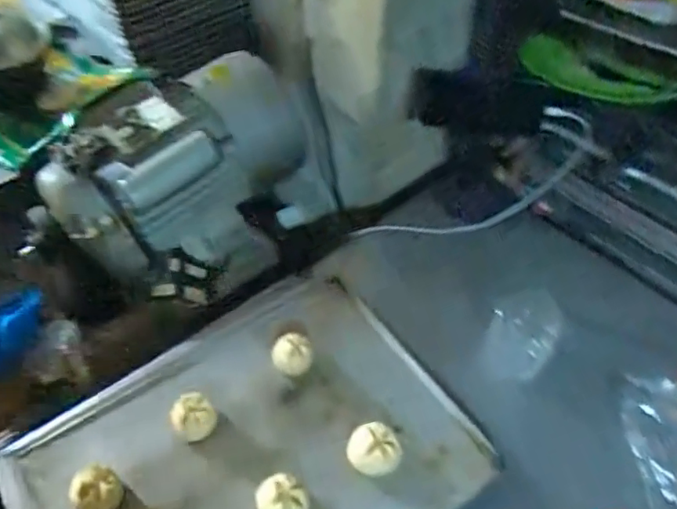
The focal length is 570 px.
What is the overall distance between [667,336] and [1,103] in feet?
3.58

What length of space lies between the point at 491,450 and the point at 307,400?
0.722 ft

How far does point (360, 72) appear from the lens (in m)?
1.17

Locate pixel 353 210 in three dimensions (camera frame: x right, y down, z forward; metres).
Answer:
(0.029, -0.083, 1.079)

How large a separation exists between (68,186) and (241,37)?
0.43 metres

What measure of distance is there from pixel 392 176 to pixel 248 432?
54.8cm

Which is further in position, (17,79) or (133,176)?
(17,79)

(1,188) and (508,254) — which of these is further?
(508,254)

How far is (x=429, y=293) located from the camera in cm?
94.9

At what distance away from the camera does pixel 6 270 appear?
79.5 cm

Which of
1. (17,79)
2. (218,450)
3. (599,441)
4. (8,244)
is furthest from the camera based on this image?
(17,79)

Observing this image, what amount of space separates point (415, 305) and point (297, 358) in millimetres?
320

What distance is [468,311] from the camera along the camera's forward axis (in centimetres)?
96.0

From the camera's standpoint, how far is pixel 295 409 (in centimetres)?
67.9

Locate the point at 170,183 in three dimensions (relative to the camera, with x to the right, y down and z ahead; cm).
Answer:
(-22.4, -9.5, 75.5)

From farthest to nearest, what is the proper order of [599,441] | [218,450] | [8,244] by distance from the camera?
[8,244]
[599,441]
[218,450]

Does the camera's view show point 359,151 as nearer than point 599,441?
No

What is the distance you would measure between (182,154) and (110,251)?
0.541 ft

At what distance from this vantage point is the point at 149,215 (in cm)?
75.4

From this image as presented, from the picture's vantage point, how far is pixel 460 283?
3.110 feet

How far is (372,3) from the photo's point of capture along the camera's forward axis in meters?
0.97

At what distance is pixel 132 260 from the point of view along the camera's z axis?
774 mm

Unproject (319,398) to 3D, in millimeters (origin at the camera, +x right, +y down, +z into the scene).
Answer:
(-23, 175, 686)
